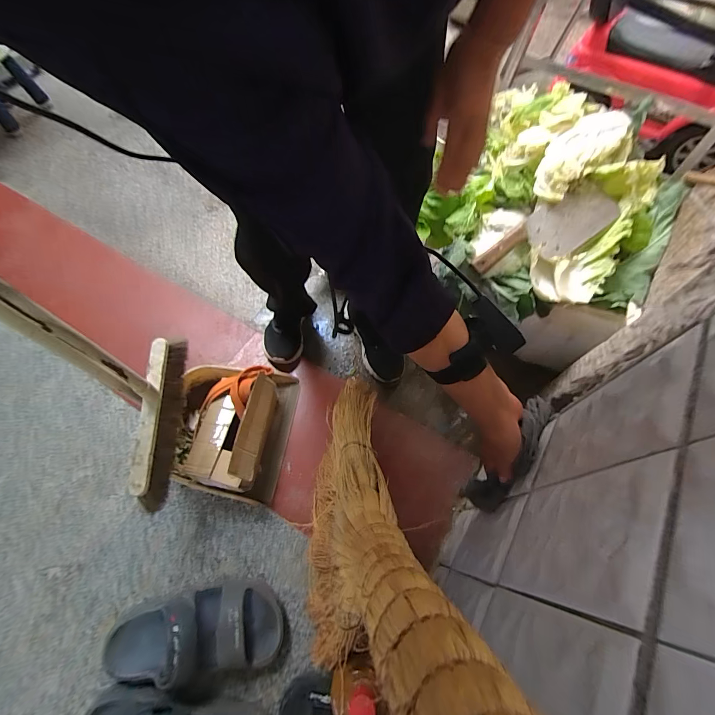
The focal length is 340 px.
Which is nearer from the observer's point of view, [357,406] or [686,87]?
[357,406]

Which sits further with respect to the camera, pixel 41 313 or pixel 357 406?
pixel 357 406

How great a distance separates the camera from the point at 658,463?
20.3 centimetres

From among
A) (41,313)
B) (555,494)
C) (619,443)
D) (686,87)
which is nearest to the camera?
(619,443)

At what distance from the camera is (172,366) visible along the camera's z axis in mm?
568

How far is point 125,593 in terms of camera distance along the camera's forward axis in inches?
22.86

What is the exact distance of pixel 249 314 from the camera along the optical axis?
35.07 inches

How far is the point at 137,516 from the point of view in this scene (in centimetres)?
63.4

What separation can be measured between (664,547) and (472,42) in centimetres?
43.2

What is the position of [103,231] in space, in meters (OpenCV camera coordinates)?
(-0.757, -0.377, 1.019)

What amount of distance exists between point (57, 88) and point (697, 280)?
6.845ft

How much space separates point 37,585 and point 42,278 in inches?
31.63

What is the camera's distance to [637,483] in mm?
209

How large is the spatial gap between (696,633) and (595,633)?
58 millimetres

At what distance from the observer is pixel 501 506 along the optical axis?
16.84 inches

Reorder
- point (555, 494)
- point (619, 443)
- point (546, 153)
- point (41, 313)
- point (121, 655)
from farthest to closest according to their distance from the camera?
1. point (546, 153)
2. point (121, 655)
3. point (41, 313)
4. point (555, 494)
5. point (619, 443)

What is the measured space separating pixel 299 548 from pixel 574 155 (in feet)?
2.737

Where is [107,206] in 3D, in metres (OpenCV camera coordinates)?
(-0.794, -0.479, 1.086)

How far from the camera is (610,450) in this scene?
0.258 metres

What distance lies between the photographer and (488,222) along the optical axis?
25.89 inches

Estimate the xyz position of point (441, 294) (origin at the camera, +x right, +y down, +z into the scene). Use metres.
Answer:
(0.078, -0.059, 0.320)

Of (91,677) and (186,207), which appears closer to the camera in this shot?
(91,677)

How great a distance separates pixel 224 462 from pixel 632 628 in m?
0.566
